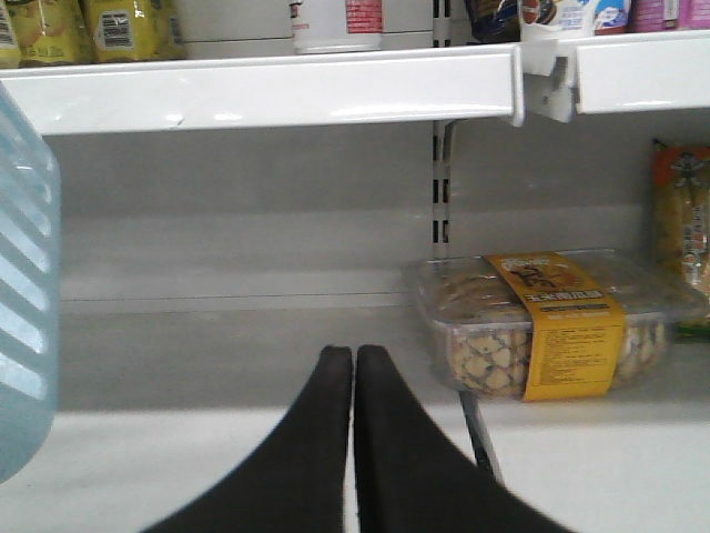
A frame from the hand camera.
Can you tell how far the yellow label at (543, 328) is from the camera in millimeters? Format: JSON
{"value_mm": 435}
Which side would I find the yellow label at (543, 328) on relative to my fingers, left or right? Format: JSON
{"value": "right"}
